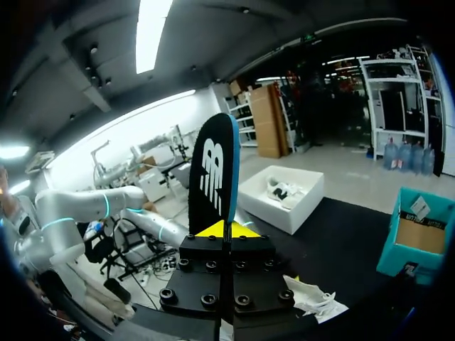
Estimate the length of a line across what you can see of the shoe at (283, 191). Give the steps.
Physical span ≈ 10.7 cm
Opposite edges: (280, 202), (287, 183)
Apparent span = √((287 − 280)² + (202 − 183)²) = 20 px
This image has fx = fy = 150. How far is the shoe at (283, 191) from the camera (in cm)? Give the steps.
Depth = focal length × physical span / apparent span = 150 × 10.7 / 20 = 80.2 cm
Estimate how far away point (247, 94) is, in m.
3.908
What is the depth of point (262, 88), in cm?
312.7
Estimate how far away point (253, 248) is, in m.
0.075
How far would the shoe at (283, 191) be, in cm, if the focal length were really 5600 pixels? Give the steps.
Depth = focal length × physical span / apparent span = 5600 × 10.7 / 20 = 2996.0 cm
